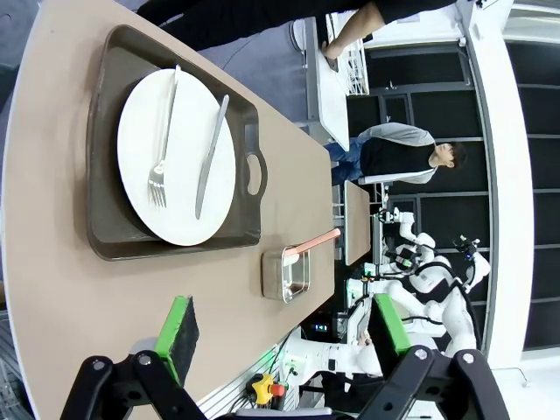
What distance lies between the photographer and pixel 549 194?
3.062 m

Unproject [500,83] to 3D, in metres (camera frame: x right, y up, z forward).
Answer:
(2.988, 1.769, 3.295)

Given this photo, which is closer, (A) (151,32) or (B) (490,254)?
(A) (151,32)

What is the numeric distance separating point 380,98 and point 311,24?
3.423 meters

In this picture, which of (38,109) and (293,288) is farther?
(293,288)

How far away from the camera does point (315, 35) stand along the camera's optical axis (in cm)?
127.6

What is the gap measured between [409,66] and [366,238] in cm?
296.1

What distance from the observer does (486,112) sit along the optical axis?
136.69 inches

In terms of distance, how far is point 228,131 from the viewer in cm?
54.6

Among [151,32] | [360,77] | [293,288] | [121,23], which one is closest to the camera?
[121,23]

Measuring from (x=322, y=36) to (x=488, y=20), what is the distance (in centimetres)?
367.8

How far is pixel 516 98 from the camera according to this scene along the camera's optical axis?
126.65 inches

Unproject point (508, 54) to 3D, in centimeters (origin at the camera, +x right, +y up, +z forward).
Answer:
(322.2, 224.7, 322.1)

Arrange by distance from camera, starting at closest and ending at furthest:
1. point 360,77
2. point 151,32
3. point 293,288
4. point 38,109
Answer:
point 38,109, point 151,32, point 293,288, point 360,77

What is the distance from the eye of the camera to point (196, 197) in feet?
1.572

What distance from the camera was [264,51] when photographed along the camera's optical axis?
8.022 feet

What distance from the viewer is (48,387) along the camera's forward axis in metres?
0.235

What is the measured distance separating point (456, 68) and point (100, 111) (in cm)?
489.7

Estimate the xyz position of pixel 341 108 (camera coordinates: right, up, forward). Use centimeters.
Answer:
(33.9, 57.6, 164.7)

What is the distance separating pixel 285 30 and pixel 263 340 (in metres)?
3.079

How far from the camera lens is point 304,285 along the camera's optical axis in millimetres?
814

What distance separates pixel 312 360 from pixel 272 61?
2394mm

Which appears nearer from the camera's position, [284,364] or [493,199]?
[284,364]
